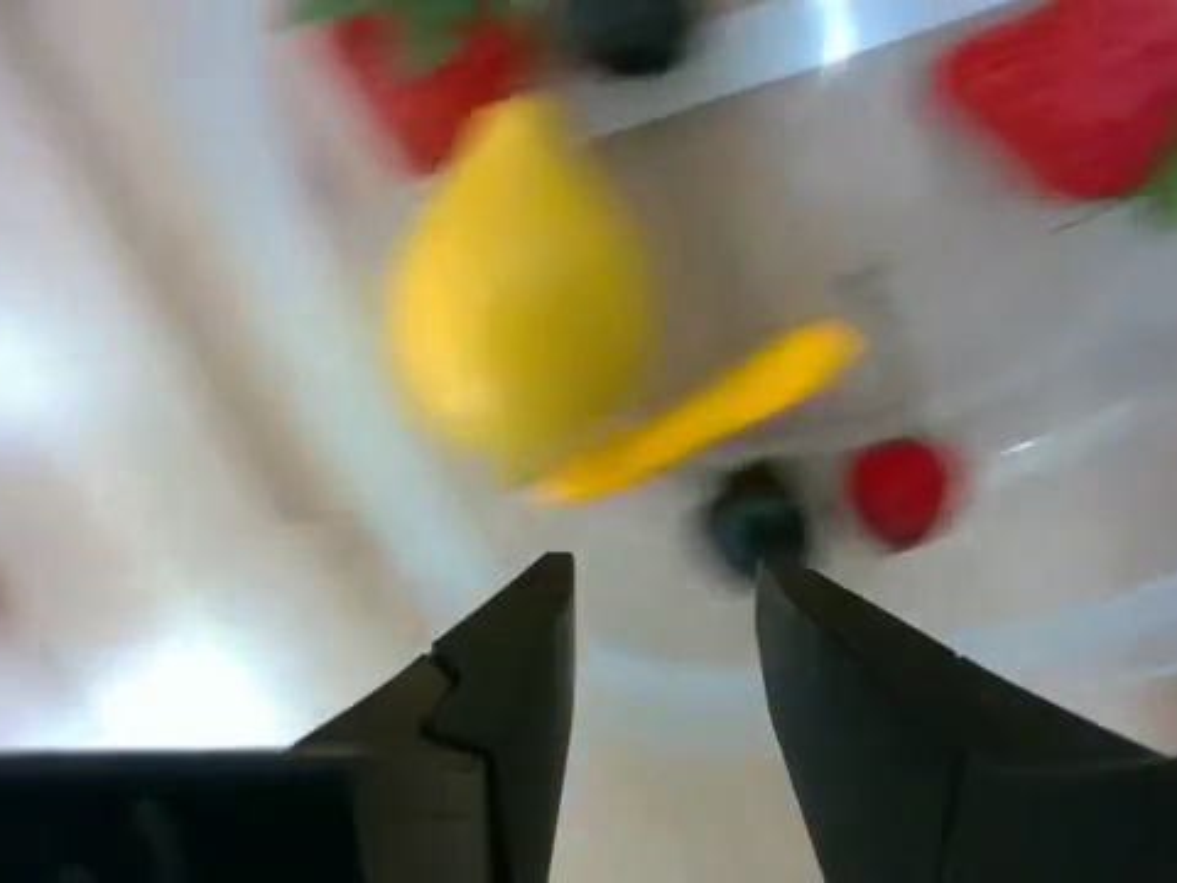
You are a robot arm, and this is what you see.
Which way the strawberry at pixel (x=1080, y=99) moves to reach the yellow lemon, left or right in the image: left.
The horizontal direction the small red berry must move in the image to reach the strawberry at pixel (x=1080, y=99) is right.
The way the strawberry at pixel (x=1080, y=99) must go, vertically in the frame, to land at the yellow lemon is down.
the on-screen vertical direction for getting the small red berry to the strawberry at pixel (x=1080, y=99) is up
